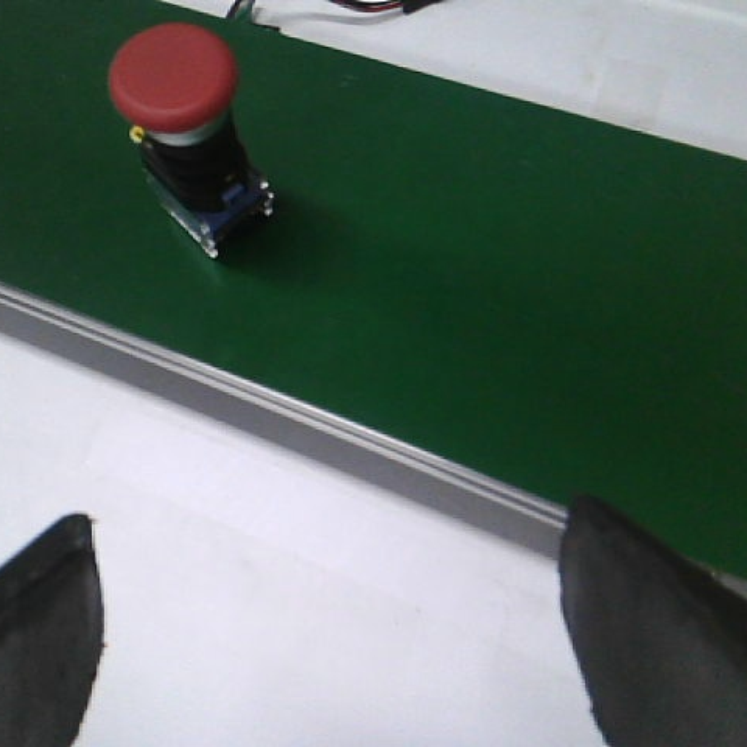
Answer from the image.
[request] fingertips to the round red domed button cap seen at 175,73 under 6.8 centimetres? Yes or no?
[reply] No
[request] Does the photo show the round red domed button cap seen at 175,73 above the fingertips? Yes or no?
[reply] Yes
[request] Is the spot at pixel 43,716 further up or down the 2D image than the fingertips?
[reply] Down
